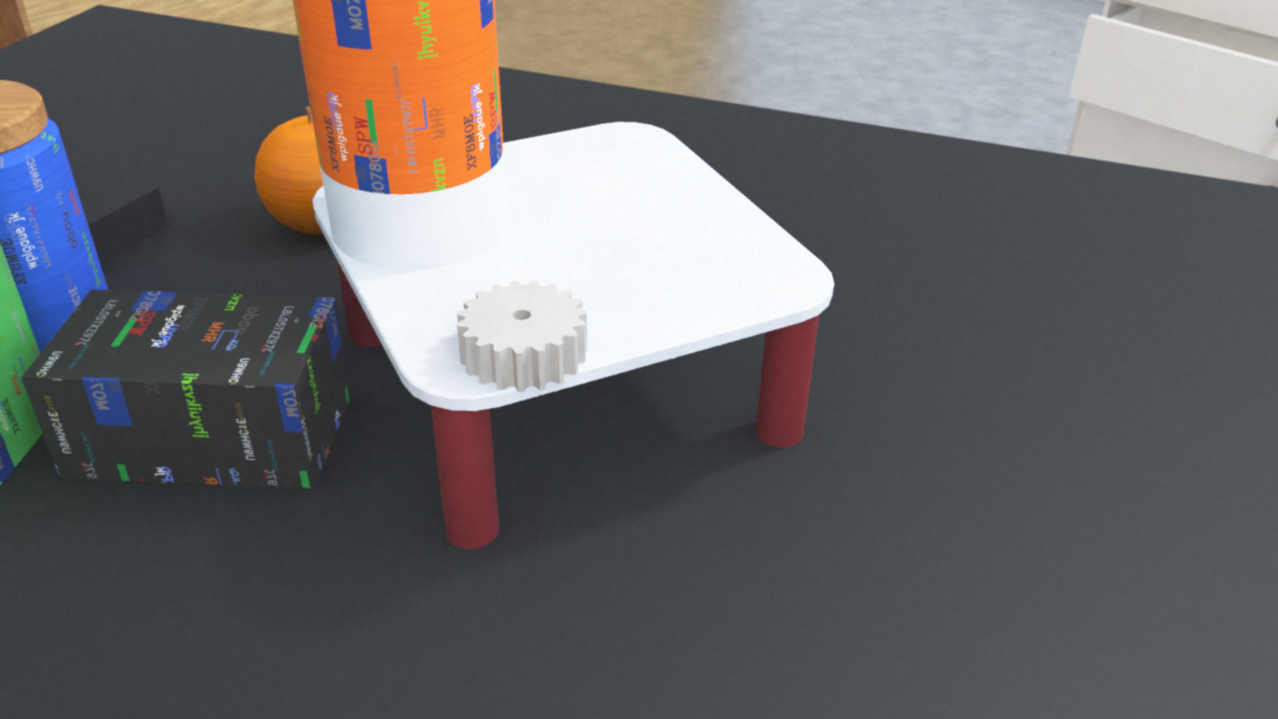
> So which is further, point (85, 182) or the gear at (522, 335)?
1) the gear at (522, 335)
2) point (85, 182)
2) point (85, 182)
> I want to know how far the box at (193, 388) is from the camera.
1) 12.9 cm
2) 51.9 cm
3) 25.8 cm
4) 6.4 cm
2) 51.9 cm
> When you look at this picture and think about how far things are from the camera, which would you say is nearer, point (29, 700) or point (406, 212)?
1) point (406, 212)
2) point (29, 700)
2) point (29, 700)
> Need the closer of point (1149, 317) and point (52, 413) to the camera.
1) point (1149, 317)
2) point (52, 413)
2) point (52, 413)
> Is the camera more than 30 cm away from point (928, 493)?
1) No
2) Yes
2) Yes
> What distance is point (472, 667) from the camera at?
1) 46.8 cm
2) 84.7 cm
1) 46.8 cm
